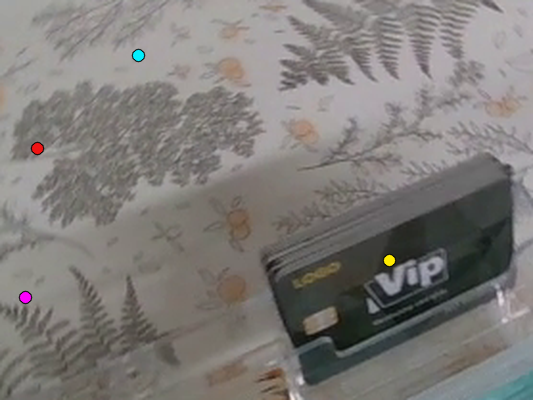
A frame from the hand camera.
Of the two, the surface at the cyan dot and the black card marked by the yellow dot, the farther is the surface at the cyan dot.
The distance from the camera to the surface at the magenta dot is 0.362m.
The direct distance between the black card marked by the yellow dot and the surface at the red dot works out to 0.231m.
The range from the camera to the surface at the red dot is 0.403m.
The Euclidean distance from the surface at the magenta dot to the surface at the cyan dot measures 0.150m.
